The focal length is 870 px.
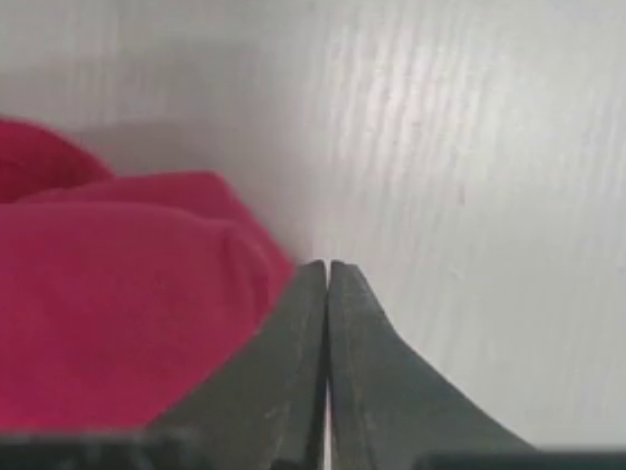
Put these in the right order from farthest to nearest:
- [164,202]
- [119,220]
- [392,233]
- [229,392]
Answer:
1. [392,233]
2. [164,202]
3. [119,220]
4. [229,392]

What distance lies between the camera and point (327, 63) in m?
0.234

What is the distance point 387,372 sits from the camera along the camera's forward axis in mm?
96

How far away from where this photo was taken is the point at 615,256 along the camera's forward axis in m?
0.262

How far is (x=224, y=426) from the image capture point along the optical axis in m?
0.081

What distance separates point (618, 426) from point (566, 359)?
3.2 centimetres

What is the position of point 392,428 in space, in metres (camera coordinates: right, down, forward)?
(0.007, 0.018, 0.081)

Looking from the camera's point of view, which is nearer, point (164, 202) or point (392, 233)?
point (164, 202)

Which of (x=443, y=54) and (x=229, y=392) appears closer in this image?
(x=229, y=392)

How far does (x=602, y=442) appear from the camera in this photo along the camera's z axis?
0.932 feet

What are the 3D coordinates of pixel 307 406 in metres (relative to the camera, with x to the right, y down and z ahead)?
(-0.001, 0.017, 0.089)

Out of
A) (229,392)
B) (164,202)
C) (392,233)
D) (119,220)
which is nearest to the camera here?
(229,392)

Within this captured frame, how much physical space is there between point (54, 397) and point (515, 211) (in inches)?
5.42

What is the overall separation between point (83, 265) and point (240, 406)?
0.357 ft

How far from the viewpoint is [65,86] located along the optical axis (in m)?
0.230

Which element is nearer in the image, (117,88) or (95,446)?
(95,446)

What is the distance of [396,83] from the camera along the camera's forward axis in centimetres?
23.8

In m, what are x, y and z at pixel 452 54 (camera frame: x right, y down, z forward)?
(0.038, -0.050, 0.236)

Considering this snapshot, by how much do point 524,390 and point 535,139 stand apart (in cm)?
8.1

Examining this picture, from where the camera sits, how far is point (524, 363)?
0.891ft

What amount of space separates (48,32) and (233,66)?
49 mm

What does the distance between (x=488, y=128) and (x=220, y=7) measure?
0.082 metres

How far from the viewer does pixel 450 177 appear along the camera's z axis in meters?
0.249
